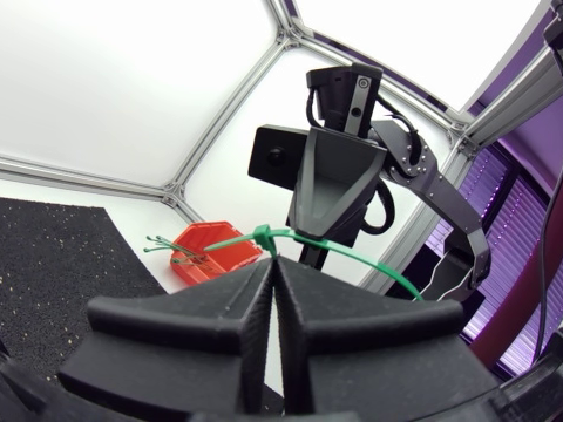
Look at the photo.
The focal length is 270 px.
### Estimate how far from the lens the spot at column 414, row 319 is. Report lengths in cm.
Roughly 3.9 cm

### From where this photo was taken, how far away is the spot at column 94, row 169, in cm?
Roughly 59.2 cm

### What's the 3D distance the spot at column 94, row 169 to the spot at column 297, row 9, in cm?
Roughly 79.8 cm

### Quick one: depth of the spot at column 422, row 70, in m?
Roughly 0.588 m

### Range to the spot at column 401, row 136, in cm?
Roughly 24.4 cm

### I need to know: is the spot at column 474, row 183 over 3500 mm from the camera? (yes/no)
No

